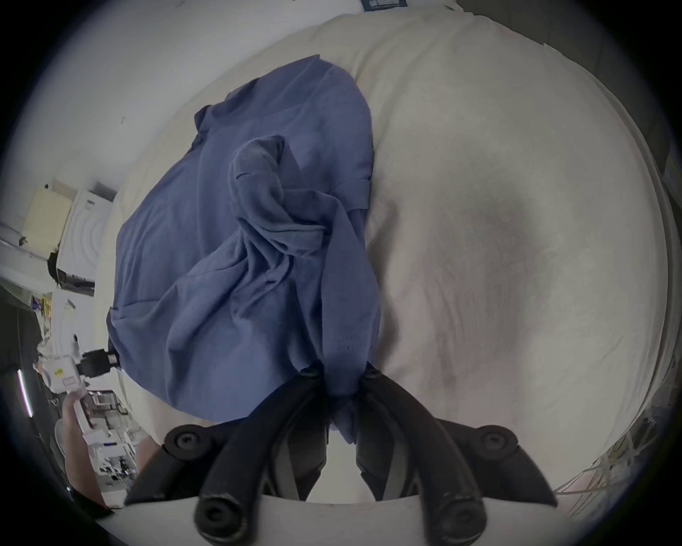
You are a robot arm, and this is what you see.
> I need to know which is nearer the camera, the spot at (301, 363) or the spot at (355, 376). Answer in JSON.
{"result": "spot at (355, 376)"}
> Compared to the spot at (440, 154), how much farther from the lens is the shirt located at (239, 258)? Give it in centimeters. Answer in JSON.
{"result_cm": 2.3}
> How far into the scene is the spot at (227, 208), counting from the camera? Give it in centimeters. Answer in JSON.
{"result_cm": 15.4}
